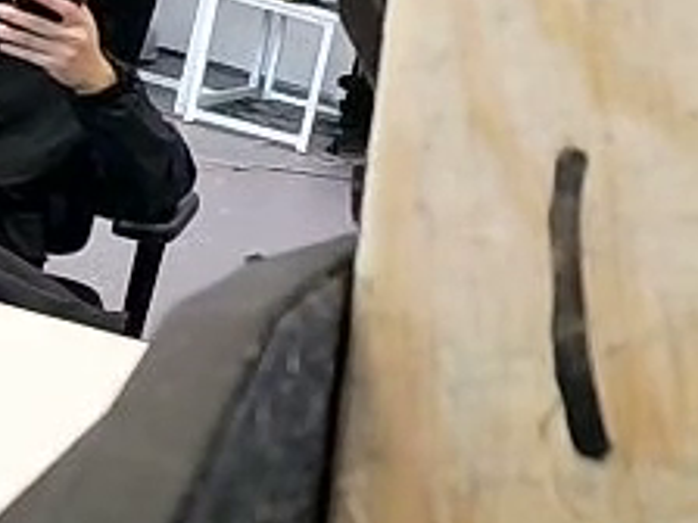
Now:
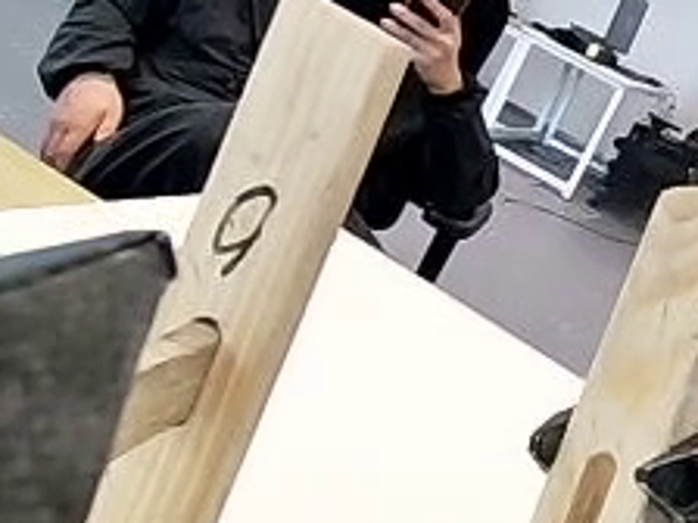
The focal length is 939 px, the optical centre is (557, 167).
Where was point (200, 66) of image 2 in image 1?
out of view
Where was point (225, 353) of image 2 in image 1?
out of view
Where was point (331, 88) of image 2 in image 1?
out of view
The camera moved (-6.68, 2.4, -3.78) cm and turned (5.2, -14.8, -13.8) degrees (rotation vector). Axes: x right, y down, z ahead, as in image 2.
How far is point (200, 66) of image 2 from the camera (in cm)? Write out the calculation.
In image 1: out of view, so can't triangulate
Estimated depth ≈ 120.7 cm
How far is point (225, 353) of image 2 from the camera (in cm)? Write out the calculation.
In image 1: out of view, so can't triangulate
Estimated depth ≈ 26.1 cm
